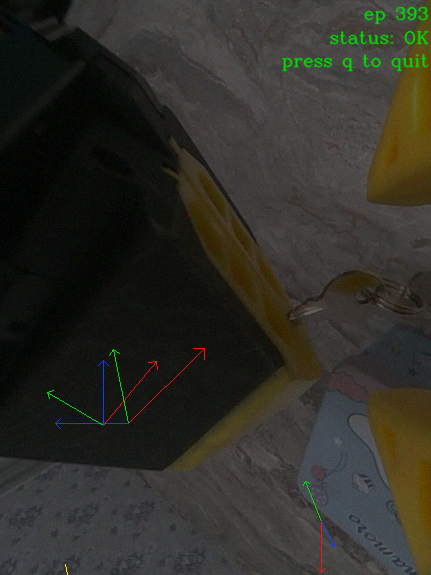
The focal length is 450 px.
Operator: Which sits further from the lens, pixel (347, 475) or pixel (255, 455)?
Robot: Pixel (255, 455)
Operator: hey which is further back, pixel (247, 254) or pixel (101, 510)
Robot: Pixel (101, 510)
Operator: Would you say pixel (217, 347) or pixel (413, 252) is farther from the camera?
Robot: Pixel (413, 252)
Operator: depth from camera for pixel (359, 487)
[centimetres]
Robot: About 27.3 centimeters
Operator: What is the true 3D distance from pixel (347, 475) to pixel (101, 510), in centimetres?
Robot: About 53.5 centimeters
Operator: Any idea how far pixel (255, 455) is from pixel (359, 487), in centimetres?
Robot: About 21.2 centimeters
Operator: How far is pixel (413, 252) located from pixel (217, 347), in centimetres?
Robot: About 24.9 centimeters
